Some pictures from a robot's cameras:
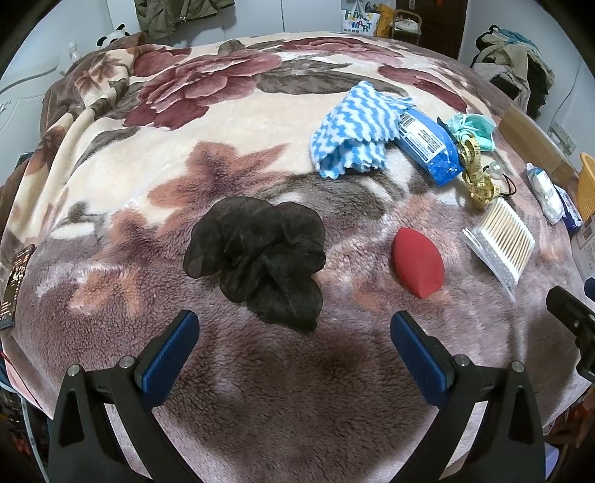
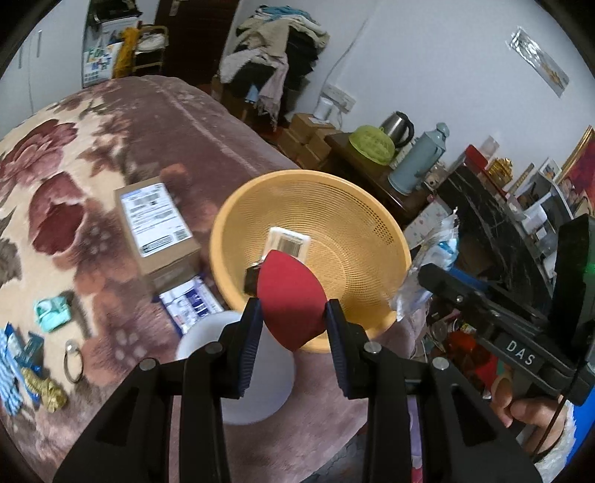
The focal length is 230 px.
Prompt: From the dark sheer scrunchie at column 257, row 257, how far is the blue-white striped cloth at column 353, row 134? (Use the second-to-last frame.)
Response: Around 13.2 centimeters.

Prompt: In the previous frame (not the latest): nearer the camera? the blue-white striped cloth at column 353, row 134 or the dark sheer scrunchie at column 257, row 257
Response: The dark sheer scrunchie.

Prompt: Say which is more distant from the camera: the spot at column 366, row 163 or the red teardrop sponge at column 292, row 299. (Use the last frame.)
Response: The spot at column 366, row 163.

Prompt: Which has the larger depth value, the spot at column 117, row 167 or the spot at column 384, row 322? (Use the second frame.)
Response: The spot at column 117, row 167.

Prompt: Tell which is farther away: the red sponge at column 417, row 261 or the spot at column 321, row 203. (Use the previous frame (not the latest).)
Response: The spot at column 321, row 203.

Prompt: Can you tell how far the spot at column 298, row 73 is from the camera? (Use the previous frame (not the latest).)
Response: Around 38.3 centimeters.

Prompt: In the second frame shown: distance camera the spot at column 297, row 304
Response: Around 11.6 centimeters.

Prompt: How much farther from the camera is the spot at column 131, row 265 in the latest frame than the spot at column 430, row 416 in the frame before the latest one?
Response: 19.7 centimeters.

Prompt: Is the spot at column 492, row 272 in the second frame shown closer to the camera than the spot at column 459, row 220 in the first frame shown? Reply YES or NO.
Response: NO.

